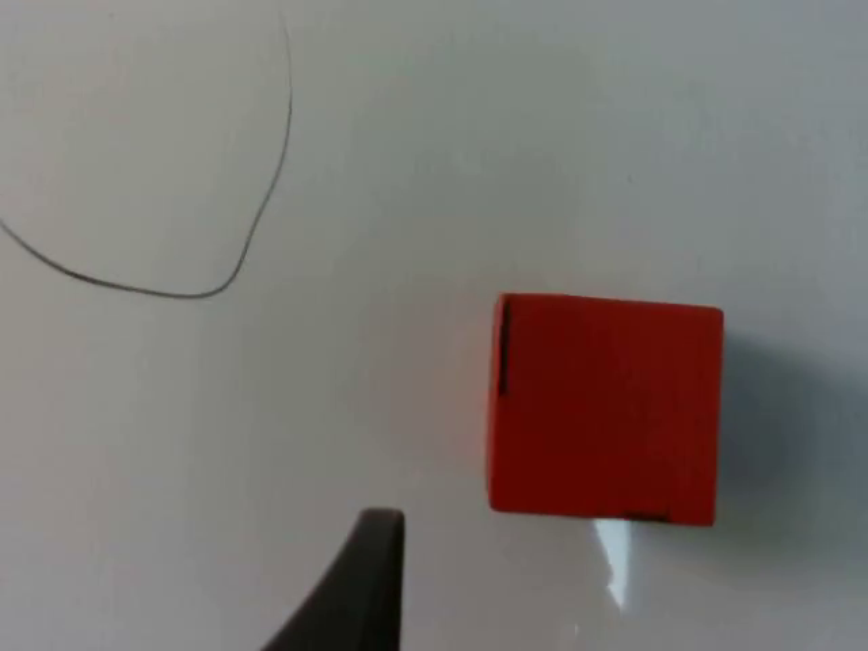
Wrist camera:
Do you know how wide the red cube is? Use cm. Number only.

5.1

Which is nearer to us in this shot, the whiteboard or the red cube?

red cube

